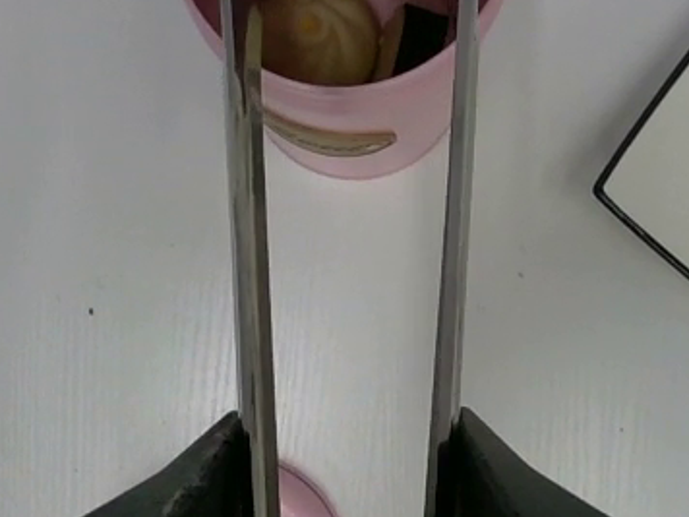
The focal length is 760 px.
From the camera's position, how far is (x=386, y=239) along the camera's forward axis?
37.3cm

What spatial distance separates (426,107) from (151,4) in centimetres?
18.1

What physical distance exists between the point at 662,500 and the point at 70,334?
30.4 centimetres

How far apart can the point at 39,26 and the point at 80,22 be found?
0.81 inches

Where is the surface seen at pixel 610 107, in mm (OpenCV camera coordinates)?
(129, -72, 372)

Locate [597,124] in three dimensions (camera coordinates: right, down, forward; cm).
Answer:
(12.2, -6.4, 37.2)

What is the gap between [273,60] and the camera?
0.35 m

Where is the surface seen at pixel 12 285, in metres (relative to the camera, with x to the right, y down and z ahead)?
(-0.166, 0.014, 0.380)

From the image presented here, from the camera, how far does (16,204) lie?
1.254ft

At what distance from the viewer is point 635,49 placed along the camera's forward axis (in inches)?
14.70

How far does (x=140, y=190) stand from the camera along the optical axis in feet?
1.25

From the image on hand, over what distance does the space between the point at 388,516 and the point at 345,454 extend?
37mm

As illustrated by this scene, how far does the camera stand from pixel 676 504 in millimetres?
359

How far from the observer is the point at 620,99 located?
37.2 centimetres

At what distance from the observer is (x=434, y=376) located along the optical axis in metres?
0.37

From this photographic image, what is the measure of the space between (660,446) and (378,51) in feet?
0.76

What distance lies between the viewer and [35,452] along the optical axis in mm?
374

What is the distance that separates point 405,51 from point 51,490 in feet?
0.90
